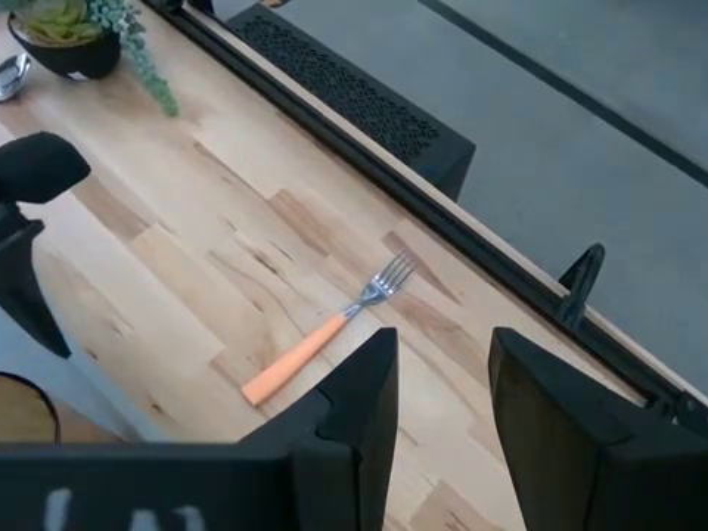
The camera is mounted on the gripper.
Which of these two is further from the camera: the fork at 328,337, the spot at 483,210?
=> the spot at 483,210
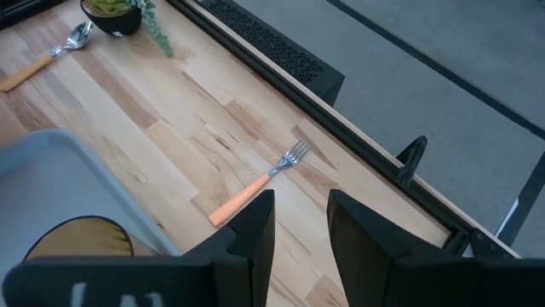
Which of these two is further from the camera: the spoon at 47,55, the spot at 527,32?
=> the spot at 527,32
